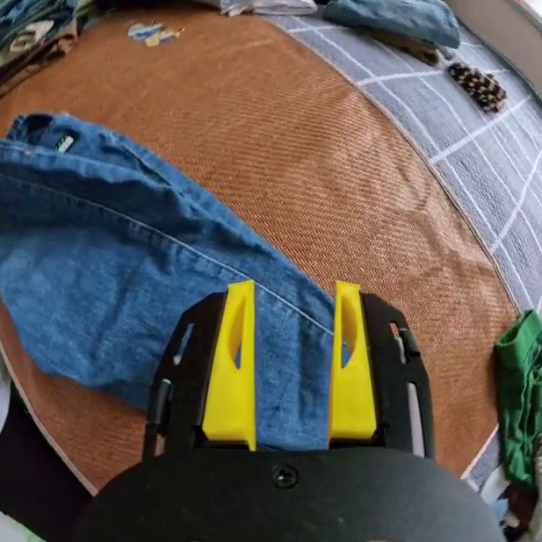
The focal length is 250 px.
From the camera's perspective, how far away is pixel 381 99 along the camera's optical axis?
34.4cm

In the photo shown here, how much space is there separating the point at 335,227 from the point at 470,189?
0.306 meters

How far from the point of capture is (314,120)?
30.6cm

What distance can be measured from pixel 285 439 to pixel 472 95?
0.867 metres

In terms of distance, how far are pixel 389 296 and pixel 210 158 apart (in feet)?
0.870

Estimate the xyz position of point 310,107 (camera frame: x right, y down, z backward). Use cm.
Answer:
(5.0, -23.7, -31.2)

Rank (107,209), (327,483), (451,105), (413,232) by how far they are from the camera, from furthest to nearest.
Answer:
(451,105) → (413,232) → (107,209) → (327,483)

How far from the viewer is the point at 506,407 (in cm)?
24.1

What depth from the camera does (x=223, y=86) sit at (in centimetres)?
29.9

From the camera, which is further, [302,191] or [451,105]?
[451,105]

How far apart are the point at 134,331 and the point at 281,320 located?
0.142 m

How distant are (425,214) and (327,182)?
15.4 cm

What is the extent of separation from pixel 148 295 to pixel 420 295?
1.020 feet

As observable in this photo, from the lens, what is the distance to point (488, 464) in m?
0.226

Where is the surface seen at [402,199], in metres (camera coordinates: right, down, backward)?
(0.178, -0.102, -0.302)

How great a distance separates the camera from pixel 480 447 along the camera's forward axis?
0.233 metres

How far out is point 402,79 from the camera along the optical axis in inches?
14.78

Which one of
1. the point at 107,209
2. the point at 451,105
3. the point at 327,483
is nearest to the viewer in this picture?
the point at 327,483

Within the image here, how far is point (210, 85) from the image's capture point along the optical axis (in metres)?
0.297

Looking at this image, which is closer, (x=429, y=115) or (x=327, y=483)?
(x=327, y=483)

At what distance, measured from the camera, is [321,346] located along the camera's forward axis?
9.46 inches

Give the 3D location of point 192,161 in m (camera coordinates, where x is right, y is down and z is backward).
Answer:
(-0.092, -0.126, -0.266)
